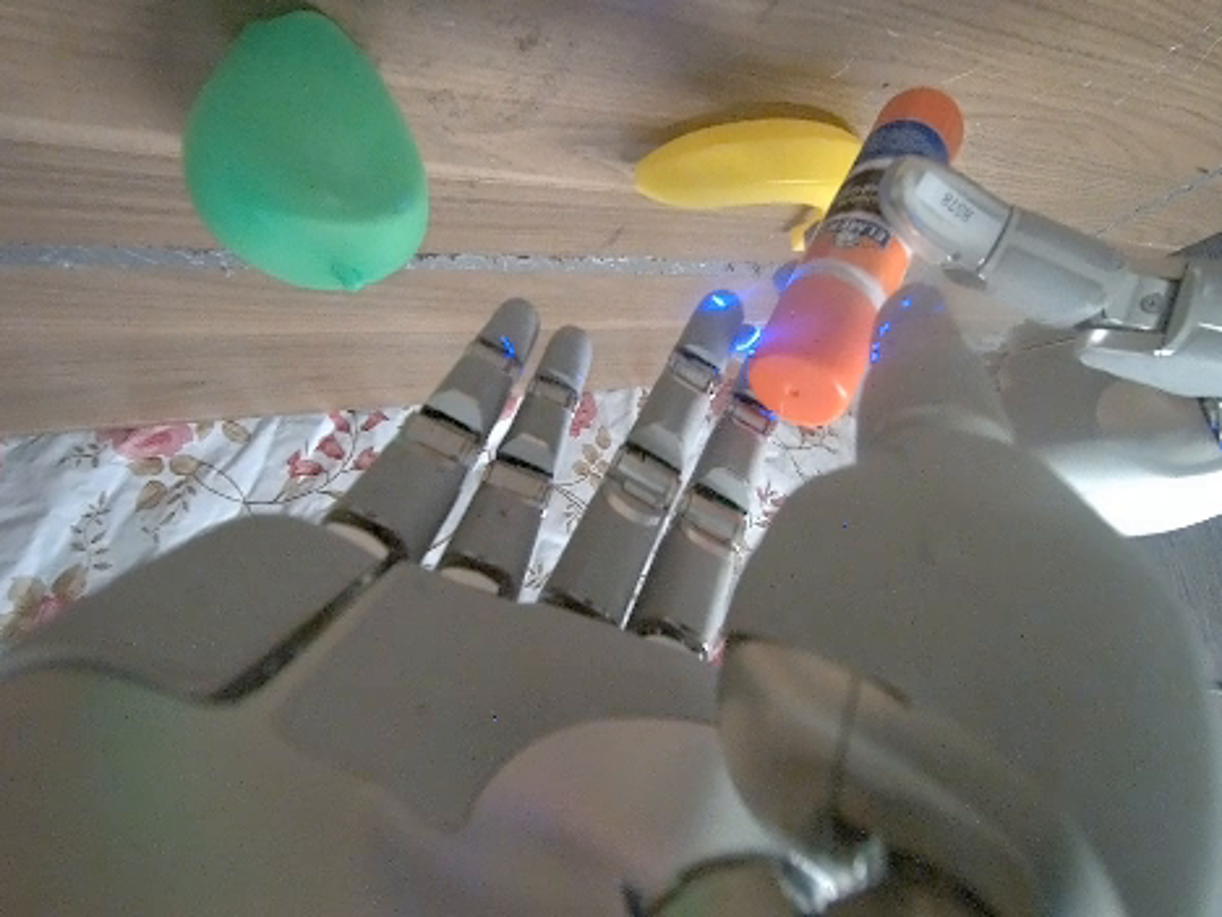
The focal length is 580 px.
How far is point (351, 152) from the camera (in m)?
0.17
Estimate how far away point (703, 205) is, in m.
0.30
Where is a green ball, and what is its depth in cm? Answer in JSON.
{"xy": [301, 158], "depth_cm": 17.0}
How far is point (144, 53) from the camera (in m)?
0.19
